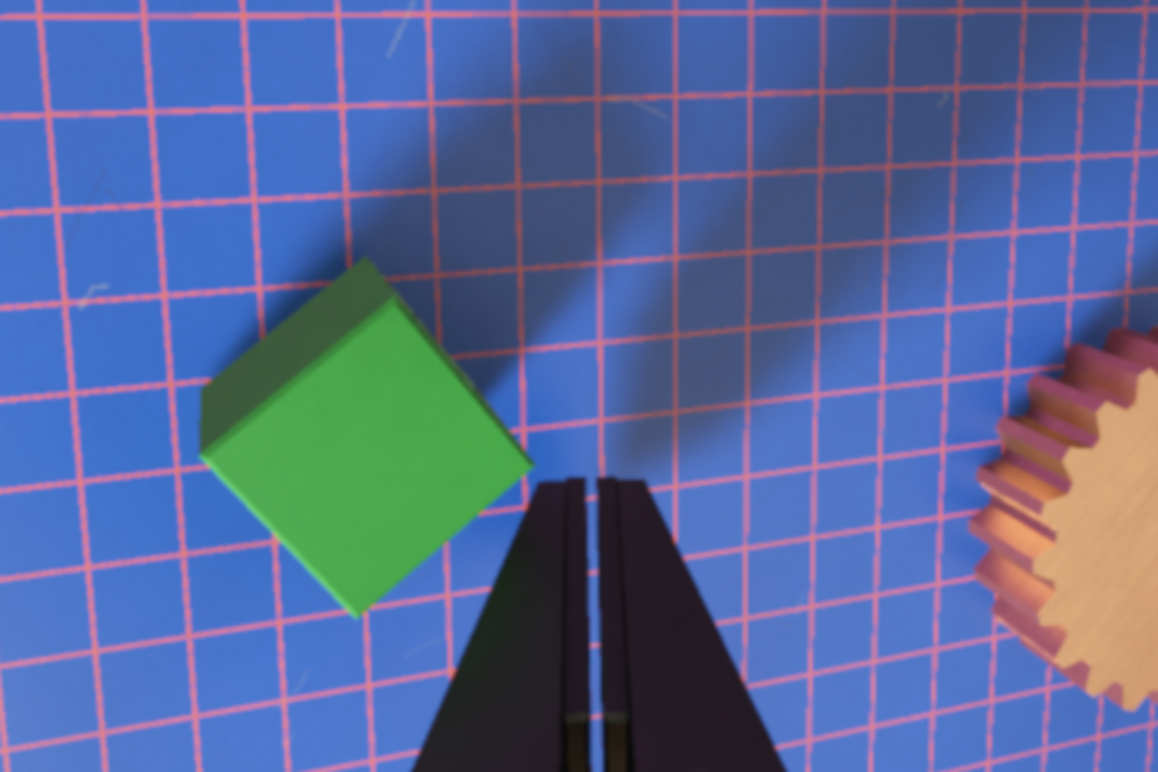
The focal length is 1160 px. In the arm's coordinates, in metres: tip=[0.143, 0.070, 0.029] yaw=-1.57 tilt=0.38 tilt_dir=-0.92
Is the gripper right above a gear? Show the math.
Gear: pixel (1121, 503)
Spot straight below the gripper: (564, 501)
Error right in the picture ≈ 0.071 m
Error up in the picture ≈ -0.006 m
Picture right, in the arm's axes = (cos(yaw), sin(yaw)) = (cos(-1.57), sin(-1.57)) = (0.001, -1.000)
Picture up, in the arm's axes = (-sin(yaw), cos(yaw)) = (1.000, 0.001)
Move = error right * picture right + error up * picture up = 0.071 * (0.001, -1.000) + (-0.006) * (1.000, 0.001) = (-0.006, -0.071) m
New position = tip + move = (0.143, 0.070) + (-0.006, -0.071) = (0.137, -0.001) m
Distance to move = sqrt((-0.006)^2 + (-0.071)^2) = 0.071 m
Lined up (within 0.02 m)? 0.071 >= 0.02, so no
